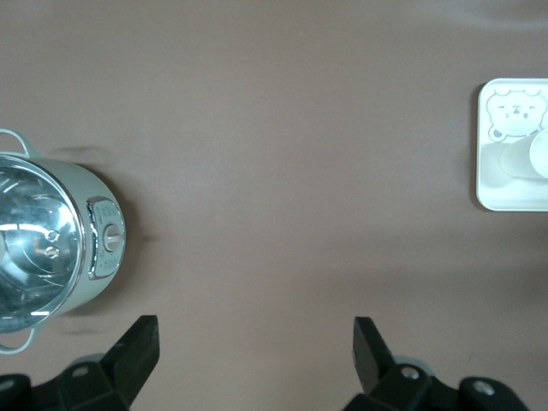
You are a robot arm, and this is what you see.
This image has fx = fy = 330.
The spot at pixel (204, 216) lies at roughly 57.0 cm from the camera.
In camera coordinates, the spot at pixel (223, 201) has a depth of 56.9 cm.
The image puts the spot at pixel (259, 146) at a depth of 56.7 cm.
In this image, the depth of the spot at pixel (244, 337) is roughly 57.3 cm.
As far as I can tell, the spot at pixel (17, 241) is 50.5 cm from the camera.
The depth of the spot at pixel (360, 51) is 56.2 cm.
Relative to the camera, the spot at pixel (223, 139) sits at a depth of 56.7 cm.
